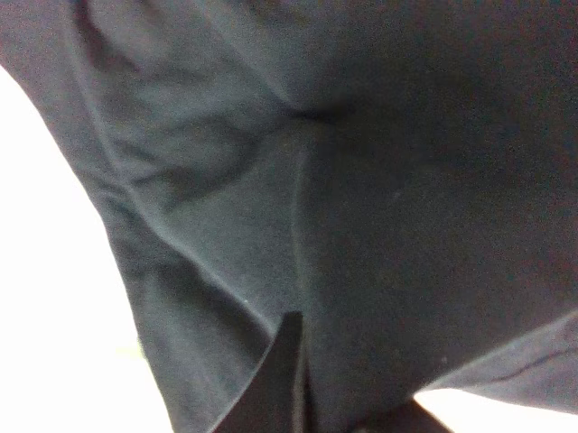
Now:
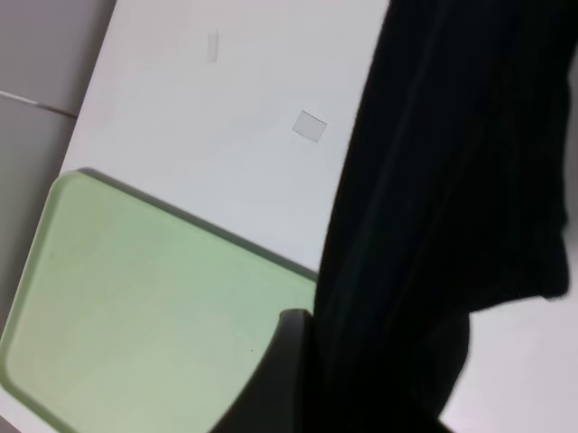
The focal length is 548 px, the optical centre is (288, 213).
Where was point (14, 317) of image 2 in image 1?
out of view
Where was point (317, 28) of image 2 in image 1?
out of view
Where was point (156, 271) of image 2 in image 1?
out of view
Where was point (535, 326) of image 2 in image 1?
out of view
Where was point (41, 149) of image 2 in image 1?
out of view
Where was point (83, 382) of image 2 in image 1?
out of view
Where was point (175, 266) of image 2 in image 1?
out of view
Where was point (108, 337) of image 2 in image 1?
out of view
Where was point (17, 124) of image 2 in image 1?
out of view
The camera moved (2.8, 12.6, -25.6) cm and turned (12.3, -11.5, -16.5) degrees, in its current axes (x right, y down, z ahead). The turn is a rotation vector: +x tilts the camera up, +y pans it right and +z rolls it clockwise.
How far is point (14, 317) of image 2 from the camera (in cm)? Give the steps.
Match in image 1: out of view, so can't triangulate
Depth ≈ 65.6 cm
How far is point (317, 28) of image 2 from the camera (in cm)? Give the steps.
Match in image 1: out of view, so can't triangulate
Depth ≈ 51.1 cm
